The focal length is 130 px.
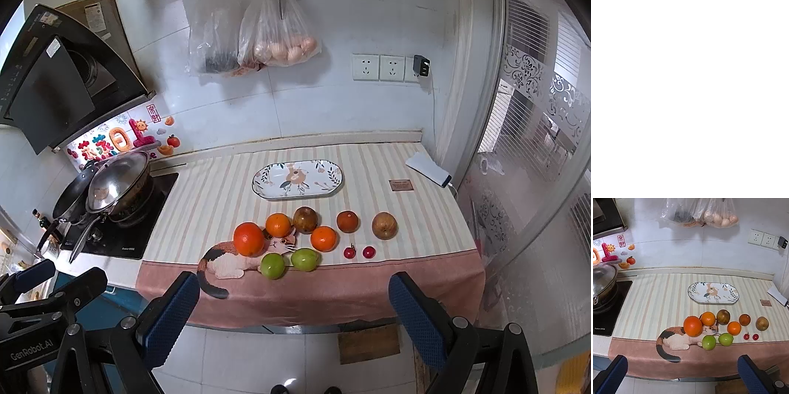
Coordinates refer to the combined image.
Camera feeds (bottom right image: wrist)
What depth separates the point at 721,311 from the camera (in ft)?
1.92

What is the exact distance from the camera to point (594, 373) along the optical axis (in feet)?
3.24

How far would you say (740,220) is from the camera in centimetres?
61.2

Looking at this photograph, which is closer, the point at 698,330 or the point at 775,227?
the point at 698,330

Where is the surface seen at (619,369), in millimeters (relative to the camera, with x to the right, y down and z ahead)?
(-59, 60, 87)

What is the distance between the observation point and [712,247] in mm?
750

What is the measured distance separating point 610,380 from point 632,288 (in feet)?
2.50

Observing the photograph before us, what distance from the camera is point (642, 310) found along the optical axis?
642 mm

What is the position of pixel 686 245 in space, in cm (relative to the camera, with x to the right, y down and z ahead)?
(-1.9, -29.8, 73.7)

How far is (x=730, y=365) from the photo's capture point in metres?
0.49

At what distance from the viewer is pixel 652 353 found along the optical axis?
486 mm

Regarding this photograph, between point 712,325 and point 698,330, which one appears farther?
point 712,325

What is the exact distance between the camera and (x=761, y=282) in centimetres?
86.0

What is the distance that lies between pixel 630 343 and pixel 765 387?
0.57 m

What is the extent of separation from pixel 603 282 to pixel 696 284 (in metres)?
0.50

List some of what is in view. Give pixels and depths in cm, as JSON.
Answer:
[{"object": "empty patterned oval plate", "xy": [713, 293], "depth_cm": 73.1}]

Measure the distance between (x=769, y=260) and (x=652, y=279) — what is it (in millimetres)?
791

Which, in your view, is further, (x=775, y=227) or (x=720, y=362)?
(x=775, y=227)
